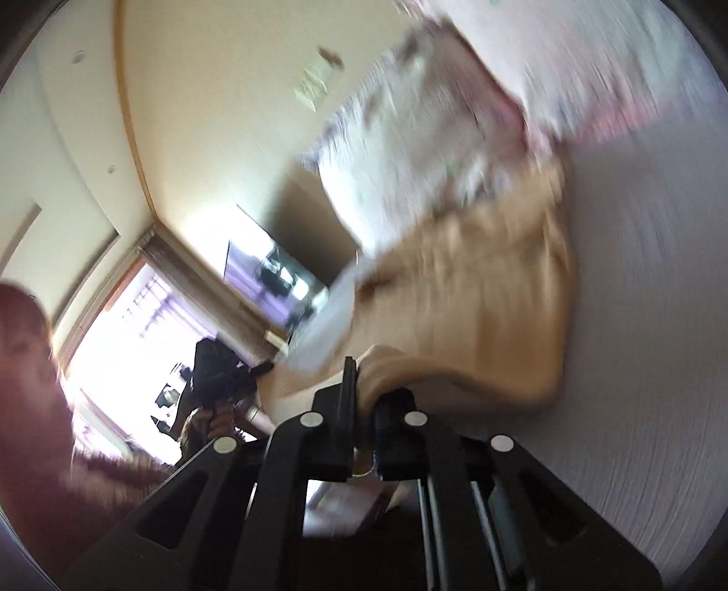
**Estimate the distance that separates pixel (563, 469) and pixel (427, 445).
1) 21 cm
2) 10 cm**
2

**What's the range from the camera to pixel (371, 286)?
1) 50 cm
2) 25 cm**
1

**Give the depth of pixel (448, 132) relative to the camera.
1) 40 cm
2) 20 cm
3) 10 cm**
1

**Report the depth value at pixel (454, 274).
1) 18 cm
2) 33 cm**
2

**I'd like the distance from the camera to pixel (427, 445).
1) 7 cm
2) 4 cm**
1

**20 cm: is pixel (339, 419) farther than that from the camera?
1) Yes
2) No**
2

**Between pixel (529, 227) and pixel (563, 469), which is at greater depth?
1) pixel (529, 227)
2) pixel (563, 469)**
1

